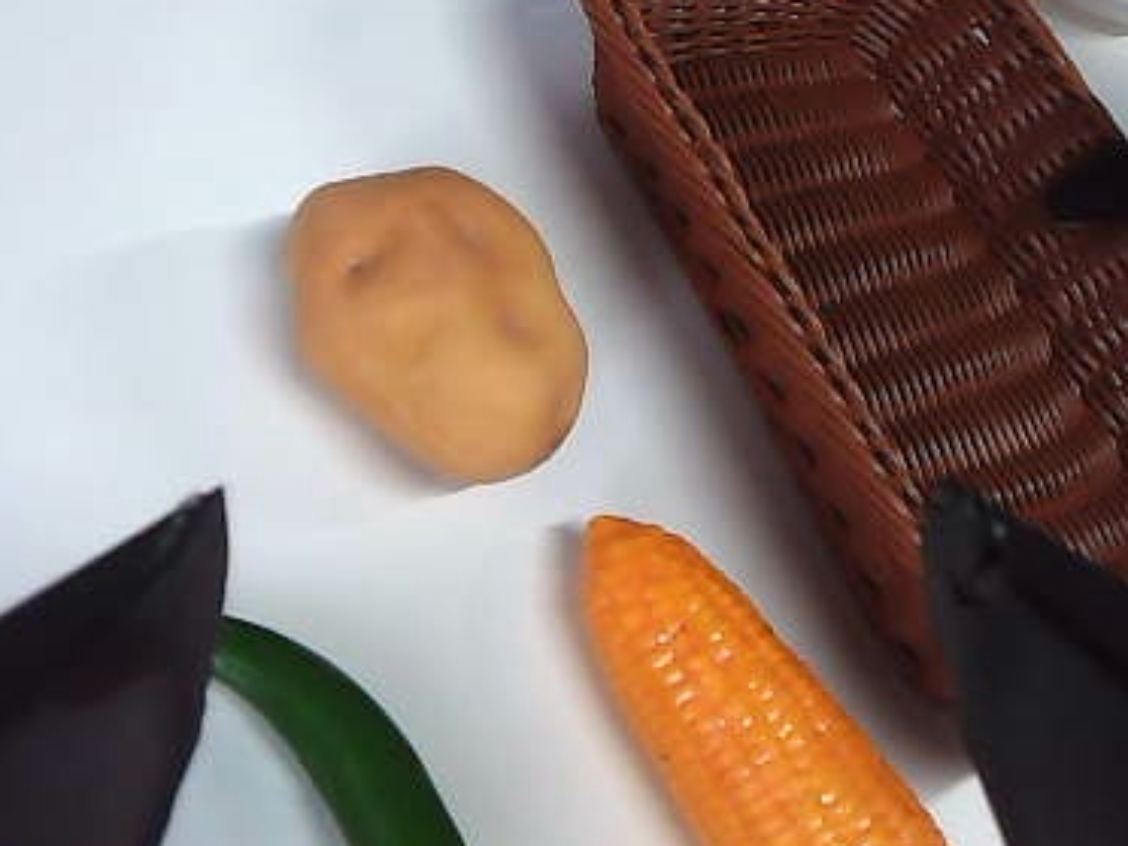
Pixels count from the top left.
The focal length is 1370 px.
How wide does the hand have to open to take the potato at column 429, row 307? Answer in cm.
8.9 cm.
